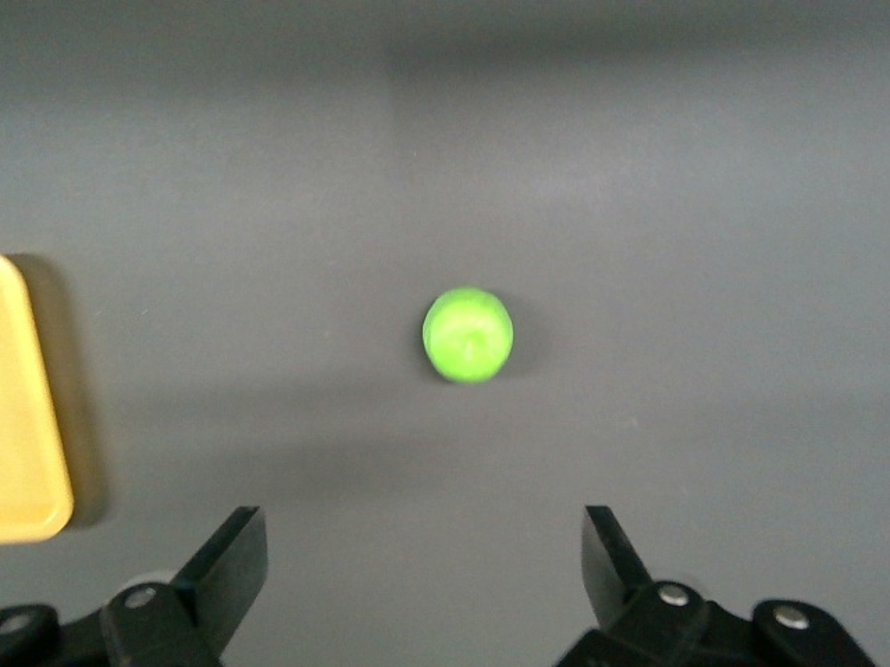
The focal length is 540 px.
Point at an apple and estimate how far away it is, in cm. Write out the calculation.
Position in the image: (470, 336)
Opposite edges: (467, 288), (467, 382)
Size in the image = 382 - 288 = 94 px
Physical size ≈ 7.7 cm
Depth = focal length * physical size / size in the image = 540 * 7.7 / 94 = 44.2 cm
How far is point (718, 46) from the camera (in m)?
0.442
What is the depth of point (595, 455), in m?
0.503
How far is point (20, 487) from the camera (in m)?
0.511
